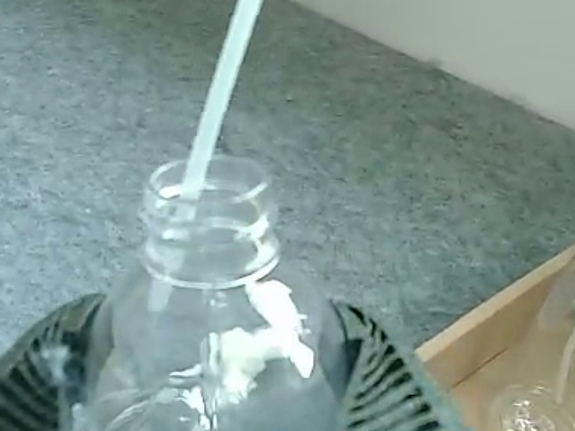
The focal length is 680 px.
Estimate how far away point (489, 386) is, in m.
0.276
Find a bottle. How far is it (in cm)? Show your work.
Location: (215, 357)
Endpoints: (88, 352), (344, 352)
Size in pixels = 344 - 88 = 256 px
Actual size ~ 4.1 cm
Distance = focal length * actual size / size in pixels = 680 * 4.1 / 256 = 10.9 cm
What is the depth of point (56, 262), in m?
0.309
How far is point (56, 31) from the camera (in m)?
0.479
